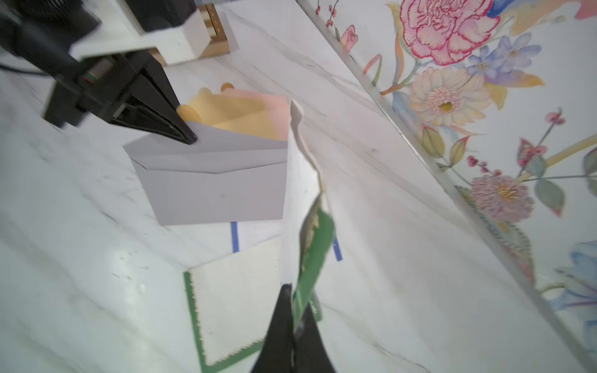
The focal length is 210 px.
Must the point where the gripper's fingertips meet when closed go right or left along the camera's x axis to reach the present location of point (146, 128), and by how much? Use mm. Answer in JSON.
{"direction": "left", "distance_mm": 143}

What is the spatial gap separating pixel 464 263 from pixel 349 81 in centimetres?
40.5

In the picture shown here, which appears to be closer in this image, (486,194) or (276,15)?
(486,194)

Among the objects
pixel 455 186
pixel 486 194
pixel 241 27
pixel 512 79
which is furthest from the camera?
pixel 241 27

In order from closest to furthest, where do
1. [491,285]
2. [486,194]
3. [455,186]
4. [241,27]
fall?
[491,285] < [486,194] < [455,186] < [241,27]

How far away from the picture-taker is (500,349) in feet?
1.02

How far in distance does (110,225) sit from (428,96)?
60.2 cm

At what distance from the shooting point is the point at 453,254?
1.176 feet

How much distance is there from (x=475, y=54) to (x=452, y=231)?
0.27m

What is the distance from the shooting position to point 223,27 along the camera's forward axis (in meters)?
0.47

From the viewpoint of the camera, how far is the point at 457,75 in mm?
358

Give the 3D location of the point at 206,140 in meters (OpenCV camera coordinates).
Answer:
(-0.095, -0.041, 0.233)

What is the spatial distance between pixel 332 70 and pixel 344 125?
147 mm

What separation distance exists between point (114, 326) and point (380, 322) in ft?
1.21

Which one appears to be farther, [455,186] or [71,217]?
[455,186]

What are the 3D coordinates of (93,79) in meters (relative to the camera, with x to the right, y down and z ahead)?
(-0.145, -0.068, 0.152)

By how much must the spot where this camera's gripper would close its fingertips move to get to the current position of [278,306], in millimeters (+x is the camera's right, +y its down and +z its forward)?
(-6, -4, -14)

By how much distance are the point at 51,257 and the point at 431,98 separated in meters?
0.68

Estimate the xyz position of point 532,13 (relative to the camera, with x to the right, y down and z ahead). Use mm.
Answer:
(306, -195, 263)

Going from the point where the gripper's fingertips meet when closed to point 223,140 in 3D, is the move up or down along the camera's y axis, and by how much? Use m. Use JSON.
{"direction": "up", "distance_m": 0.091}

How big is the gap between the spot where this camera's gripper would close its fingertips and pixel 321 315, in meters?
0.25

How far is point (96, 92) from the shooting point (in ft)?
0.49

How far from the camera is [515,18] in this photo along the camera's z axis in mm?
277

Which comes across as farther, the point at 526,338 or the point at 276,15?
the point at 276,15

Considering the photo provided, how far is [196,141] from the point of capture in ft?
0.77

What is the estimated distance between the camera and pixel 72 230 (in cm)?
31.5

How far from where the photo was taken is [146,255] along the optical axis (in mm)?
311
